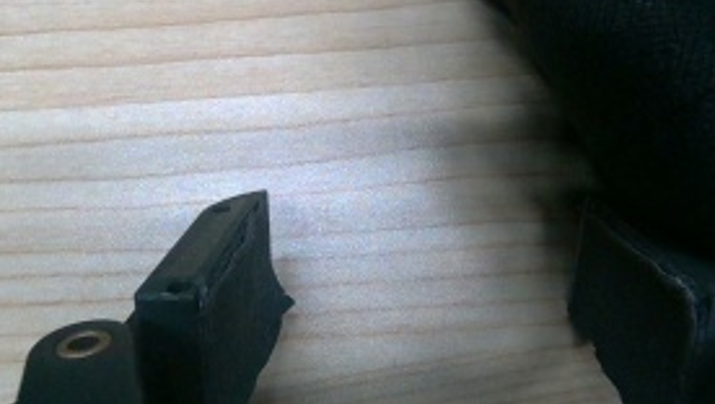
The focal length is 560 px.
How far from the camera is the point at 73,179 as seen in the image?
0.118 m

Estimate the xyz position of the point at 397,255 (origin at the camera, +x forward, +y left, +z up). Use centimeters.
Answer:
(11.1, -0.8, -1.1)

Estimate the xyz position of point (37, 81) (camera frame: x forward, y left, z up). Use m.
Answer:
(0.128, 0.071, 0.027)

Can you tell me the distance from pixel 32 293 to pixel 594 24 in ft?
0.361

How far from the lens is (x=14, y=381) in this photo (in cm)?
10.2

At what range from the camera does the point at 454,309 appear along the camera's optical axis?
0.350ft

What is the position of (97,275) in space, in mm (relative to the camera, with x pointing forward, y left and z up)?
(110, 50, -14)

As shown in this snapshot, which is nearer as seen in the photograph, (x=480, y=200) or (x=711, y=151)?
(x=711, y=151)

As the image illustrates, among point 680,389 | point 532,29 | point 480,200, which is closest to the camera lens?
point 680,389

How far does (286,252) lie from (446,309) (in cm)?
3.3

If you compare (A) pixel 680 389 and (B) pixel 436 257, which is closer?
(A) pixel 680 389

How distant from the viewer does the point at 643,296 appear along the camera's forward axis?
75 mm

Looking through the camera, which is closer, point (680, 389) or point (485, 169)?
point (680, 389)

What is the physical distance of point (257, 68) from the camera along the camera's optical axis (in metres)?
0.129

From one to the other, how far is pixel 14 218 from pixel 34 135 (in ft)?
0.063

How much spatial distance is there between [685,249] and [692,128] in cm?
1.7

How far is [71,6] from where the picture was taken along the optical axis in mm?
136

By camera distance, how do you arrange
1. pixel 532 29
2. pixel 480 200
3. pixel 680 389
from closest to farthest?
pixel 680 389
pixel 532 29
pixel 480 200

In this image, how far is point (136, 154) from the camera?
12.0 centimetres

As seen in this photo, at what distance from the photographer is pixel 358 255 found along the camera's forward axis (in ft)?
0.365

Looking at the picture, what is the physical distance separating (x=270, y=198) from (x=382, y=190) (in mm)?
23

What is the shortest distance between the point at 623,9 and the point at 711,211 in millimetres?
31

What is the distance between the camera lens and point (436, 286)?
109mm
